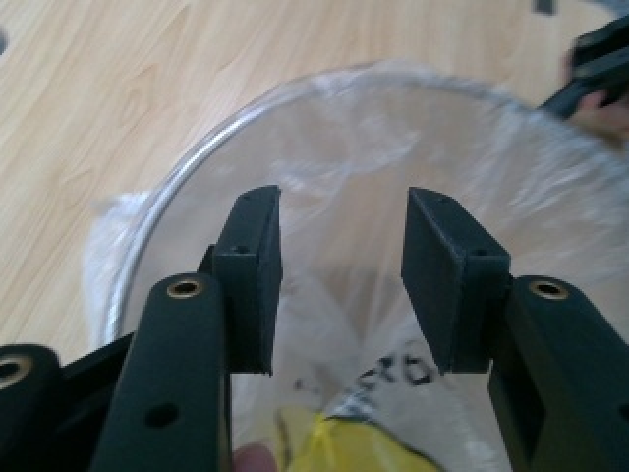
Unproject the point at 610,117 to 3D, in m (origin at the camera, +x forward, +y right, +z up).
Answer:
(0.286, 0.201, 0.081)

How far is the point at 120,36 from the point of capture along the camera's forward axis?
0.339 metres

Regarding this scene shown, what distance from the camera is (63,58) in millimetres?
325

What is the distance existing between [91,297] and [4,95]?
0.566ft

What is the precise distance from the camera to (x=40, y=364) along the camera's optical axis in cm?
6.1

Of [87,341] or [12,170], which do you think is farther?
[12,170]

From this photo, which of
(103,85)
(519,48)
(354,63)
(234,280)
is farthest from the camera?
(519,48)

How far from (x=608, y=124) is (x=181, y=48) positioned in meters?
0.322

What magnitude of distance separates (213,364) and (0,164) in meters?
0.307

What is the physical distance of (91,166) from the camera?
291mm

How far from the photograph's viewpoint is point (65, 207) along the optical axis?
0.911 ft

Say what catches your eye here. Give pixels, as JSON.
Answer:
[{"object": "thin plastic bag", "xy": [533, 187]}]

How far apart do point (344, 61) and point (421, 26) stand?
0.086 m

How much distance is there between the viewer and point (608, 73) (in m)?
0.243

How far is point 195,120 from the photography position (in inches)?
12.34

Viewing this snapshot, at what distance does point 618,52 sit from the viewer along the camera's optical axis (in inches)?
9.54

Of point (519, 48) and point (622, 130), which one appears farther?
point (519, 48)

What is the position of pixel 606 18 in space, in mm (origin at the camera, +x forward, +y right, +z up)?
(403, 280, 208)
